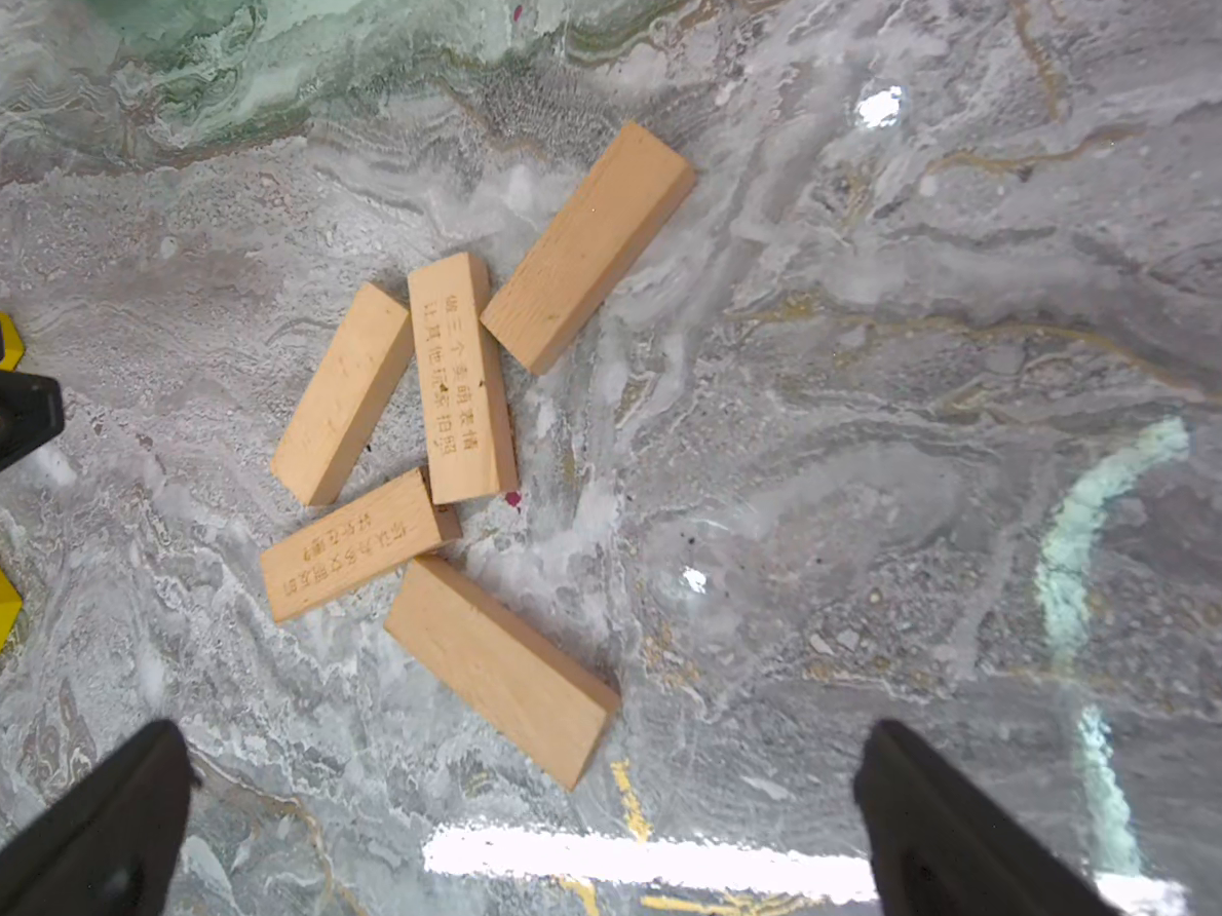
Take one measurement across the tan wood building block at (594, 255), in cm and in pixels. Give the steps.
Actual size ≈ 2.7 cm
Edges: (551, 222), (621, 276)
Size in pixels = √((621 - 551)² + (276 - 222)²) = 88 px
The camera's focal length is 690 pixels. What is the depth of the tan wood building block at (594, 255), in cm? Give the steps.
Depth = focal length · actual size / size in pixels = 690 · 2.7 / 88 = 21.2 cm
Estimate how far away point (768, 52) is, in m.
0.208
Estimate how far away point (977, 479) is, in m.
0.173
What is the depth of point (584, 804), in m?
0.204
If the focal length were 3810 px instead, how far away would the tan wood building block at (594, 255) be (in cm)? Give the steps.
Depth = focal length · actual size / size in pixels = 3810 · 2.7 / 88 = 116.9 cm
